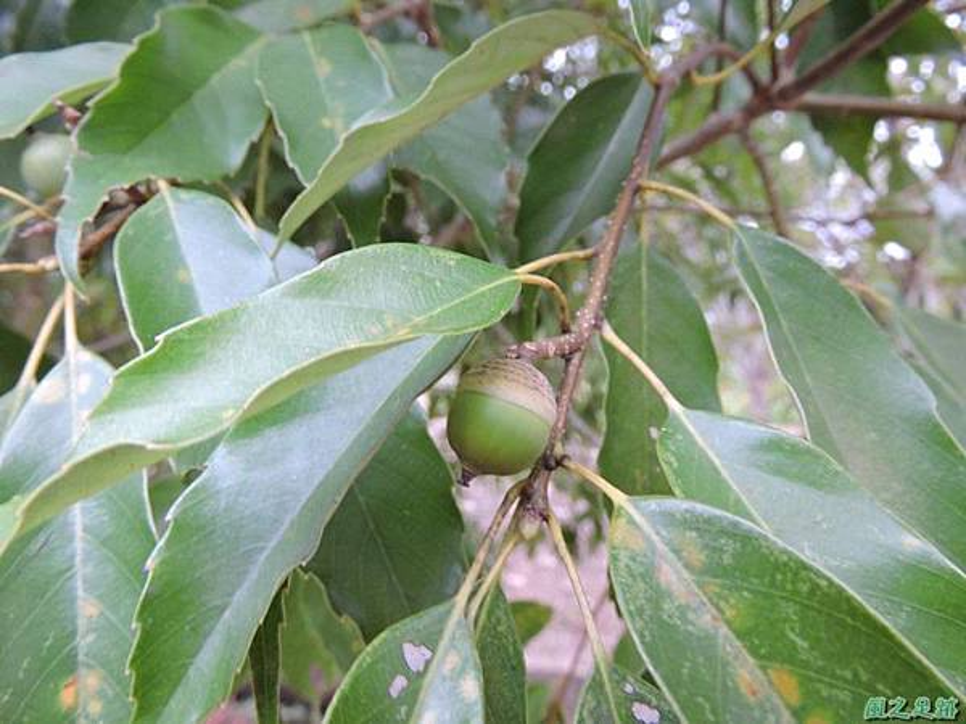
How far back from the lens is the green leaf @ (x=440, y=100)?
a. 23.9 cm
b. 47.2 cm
a

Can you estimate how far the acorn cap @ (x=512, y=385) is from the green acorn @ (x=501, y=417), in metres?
0.006 m

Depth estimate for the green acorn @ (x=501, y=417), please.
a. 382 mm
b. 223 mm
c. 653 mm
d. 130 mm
b

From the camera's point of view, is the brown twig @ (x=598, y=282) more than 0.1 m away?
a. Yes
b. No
a

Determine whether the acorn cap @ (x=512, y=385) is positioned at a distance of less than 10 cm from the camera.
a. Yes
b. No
b

